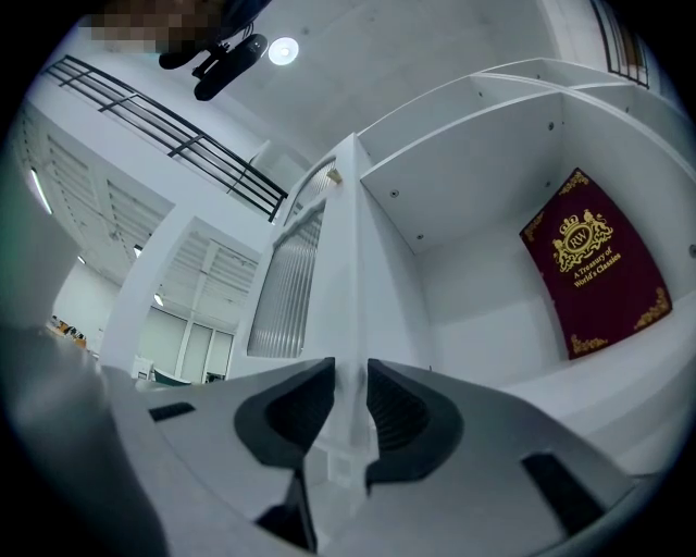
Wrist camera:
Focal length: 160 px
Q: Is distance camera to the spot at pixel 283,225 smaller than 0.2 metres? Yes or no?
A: no
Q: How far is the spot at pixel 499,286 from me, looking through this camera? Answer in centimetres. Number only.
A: 25.2
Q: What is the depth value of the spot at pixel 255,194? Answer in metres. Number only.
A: 2.052
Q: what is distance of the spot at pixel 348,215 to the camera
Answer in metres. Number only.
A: 0.187
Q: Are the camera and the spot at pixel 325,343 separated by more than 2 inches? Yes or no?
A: yes
